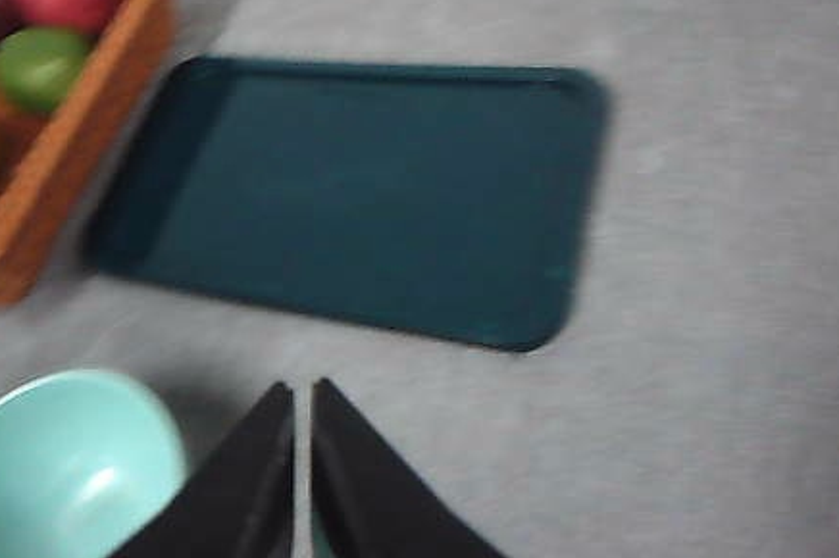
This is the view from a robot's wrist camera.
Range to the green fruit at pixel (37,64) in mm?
The camera sees the green fruit at pixel (37,64) at a depth of 512 mm.
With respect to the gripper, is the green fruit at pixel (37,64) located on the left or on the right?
In this image, the green fruit at pixel (37,64) sits on the gripper's left.
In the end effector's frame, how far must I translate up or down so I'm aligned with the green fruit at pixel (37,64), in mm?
The up/down offset of the green fruit at pixel (37,64) from the tool axis, in the gripper's own frame, is 38 mm down.
